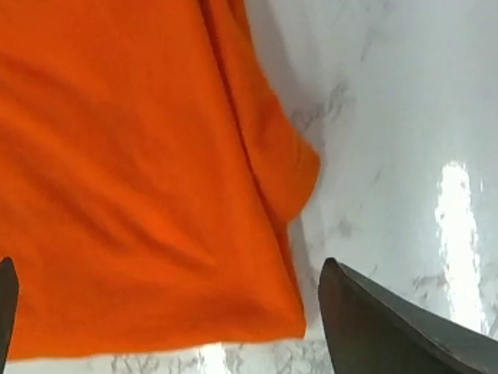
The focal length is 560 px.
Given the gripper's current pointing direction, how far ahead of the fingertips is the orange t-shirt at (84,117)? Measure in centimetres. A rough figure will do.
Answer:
13 cm
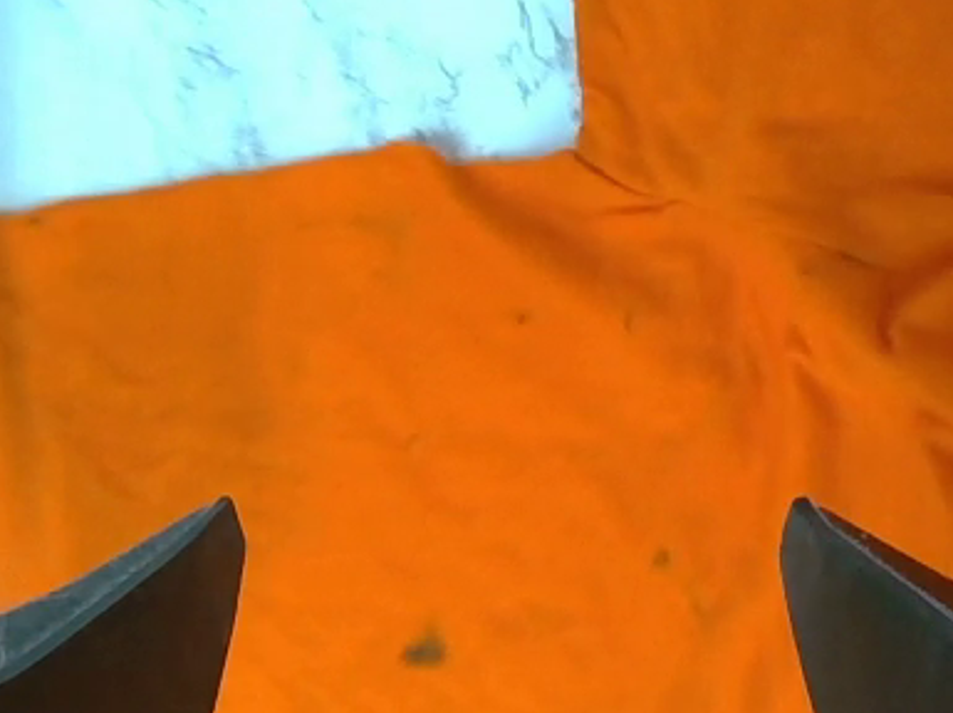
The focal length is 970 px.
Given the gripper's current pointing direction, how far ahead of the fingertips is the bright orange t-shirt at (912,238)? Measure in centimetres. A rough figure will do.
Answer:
13 cm
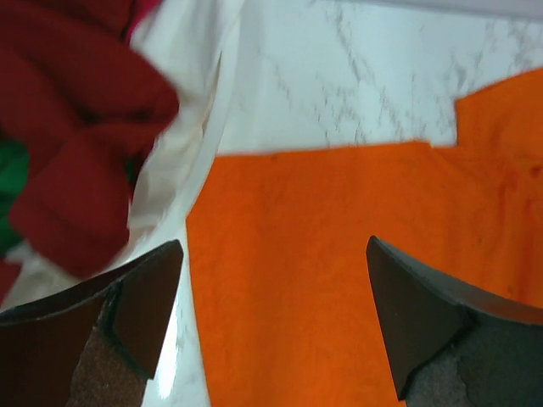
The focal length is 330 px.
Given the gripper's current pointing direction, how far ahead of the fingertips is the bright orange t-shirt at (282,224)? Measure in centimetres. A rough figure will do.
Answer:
16 cm
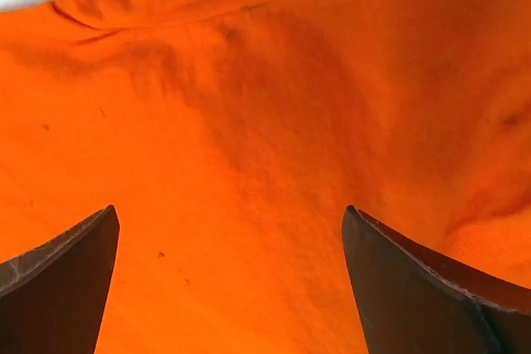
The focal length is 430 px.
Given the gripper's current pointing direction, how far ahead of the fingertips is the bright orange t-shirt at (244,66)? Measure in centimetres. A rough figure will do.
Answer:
7 cm
